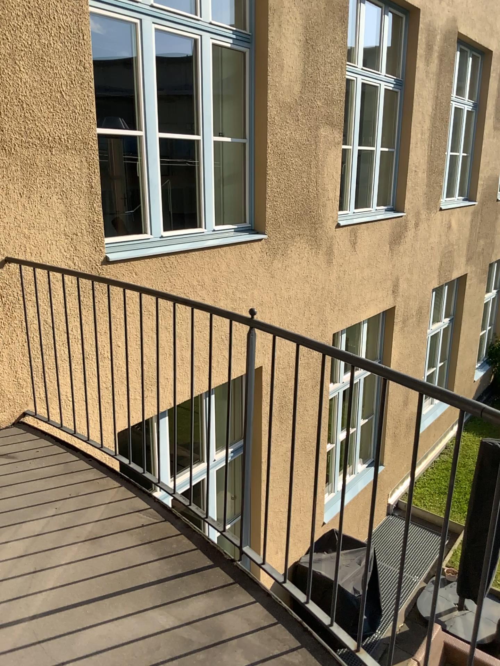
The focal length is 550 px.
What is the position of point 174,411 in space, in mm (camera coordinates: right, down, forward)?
(-331, 346, 2391)

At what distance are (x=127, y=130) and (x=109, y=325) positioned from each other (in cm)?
142

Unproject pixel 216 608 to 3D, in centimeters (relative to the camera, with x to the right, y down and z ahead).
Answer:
(-13, 101, 201)

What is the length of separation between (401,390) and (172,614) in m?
1.21

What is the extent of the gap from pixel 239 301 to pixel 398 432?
3.41 m

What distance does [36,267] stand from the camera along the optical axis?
337cm

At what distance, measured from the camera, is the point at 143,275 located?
4117 millimetres

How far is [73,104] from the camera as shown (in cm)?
336

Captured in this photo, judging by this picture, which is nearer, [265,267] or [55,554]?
[55,554]

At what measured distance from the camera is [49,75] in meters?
3.21

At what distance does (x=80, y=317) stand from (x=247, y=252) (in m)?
1.71

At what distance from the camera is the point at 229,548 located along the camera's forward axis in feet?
7.50

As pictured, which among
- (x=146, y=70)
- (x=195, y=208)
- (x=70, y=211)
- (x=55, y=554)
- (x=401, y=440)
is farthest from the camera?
(x=195, y=208)

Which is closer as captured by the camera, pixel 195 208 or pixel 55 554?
pixel 55 554

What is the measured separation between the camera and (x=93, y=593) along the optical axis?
2090 mm

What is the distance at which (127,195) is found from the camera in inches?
163

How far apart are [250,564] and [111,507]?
0.77 m

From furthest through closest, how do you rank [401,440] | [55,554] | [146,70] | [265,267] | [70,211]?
[265,267]
[146,70]
[70,211]
[55,554]
[401,440]

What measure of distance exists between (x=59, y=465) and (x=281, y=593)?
146 cm

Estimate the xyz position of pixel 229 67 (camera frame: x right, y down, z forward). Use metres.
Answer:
(-0.18, -2.21, 4.63)

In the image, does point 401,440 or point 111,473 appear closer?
point 401,440

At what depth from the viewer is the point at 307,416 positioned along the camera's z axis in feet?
6.12

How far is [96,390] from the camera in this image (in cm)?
390
